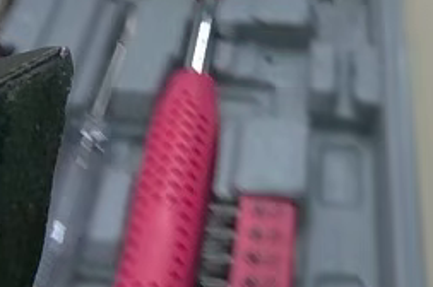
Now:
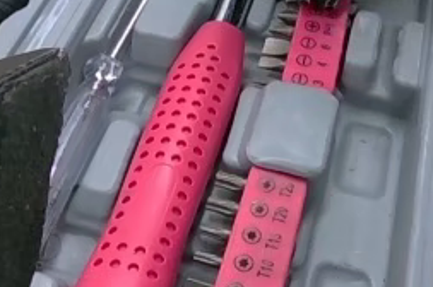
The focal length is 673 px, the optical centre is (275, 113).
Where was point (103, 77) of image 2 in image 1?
[91, 136]
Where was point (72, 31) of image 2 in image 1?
hidden
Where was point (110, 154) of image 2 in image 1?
[109, 205]
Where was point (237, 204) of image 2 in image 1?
[233, 231]
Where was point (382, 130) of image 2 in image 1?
[352, 147]
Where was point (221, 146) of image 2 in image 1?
[210, 181]
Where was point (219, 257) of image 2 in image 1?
[226, 280]
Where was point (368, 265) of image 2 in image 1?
[360, 269]
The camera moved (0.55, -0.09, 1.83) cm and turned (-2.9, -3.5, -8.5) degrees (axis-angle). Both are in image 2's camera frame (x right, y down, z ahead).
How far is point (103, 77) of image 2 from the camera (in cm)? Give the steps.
Same point in image 1: (91, 136)
Lens distortion: small
Corrected for the turn = (91, 136) rotated by (2.9, 3.5, 8.5) degrees = (135, 78)
Parallax in x = 135 - 103 = 32 px
Pixels from centre = 135 - 275 = -140 px
Depth = (focal length * move right - pixels from centre * move ahead) / parallax = (673 * 0.55 - (-140) * 1.83) / 32 = (370.15 - (-256.2)) / 32 = 626.35 / 32 = 19.6 cm
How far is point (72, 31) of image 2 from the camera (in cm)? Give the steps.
Same point in image 1: hidden, so can't triangulate
Estimated depth: about 20.2 cm
